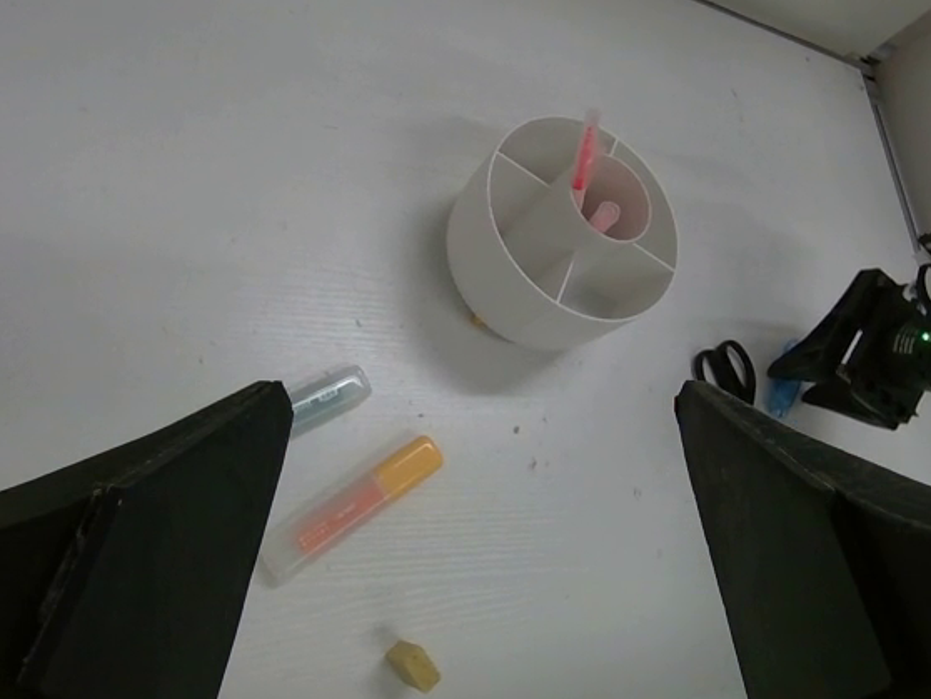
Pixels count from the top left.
The approach depth from the fingertips to the orange highlighter seen at x=321, y=522 is about 2.5 inches.
The along-axis distance from the fingertips to the round white organizer seen at x=554, y=284 works out to 7.6 inches.
From the fingertips, the distance to the small yellowish eraser seen at x=406, y=656 comes to 10.8 inches.
The left/right displacement of the round white organizer seen at x=554, y=284 relative to the tool tip is 1.4 inches right.
